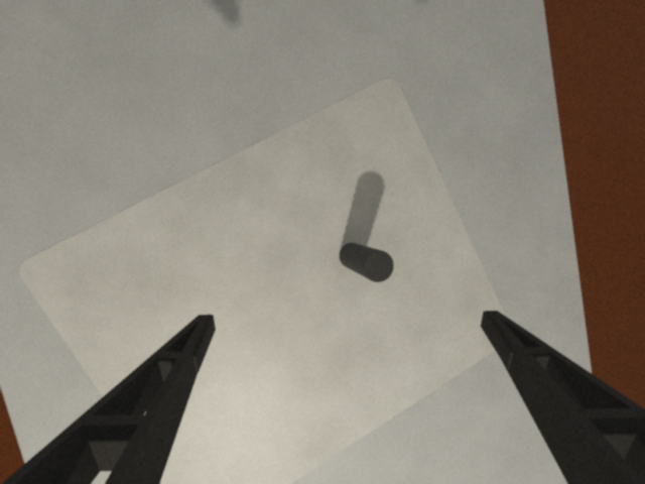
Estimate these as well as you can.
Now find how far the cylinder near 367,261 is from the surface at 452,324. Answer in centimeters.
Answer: Best guess: 15.9 centimeters.
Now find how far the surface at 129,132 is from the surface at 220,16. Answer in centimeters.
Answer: Best guess: 12.5 centimeters.
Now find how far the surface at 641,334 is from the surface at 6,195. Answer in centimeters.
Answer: Best guess: 181.1 centimeters.
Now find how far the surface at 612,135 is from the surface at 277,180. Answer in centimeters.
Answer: Best guess: 143.2 centimeters.
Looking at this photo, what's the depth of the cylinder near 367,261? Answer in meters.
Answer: Estimated at 0.282 meters.
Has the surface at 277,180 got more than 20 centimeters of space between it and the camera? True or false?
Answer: True.
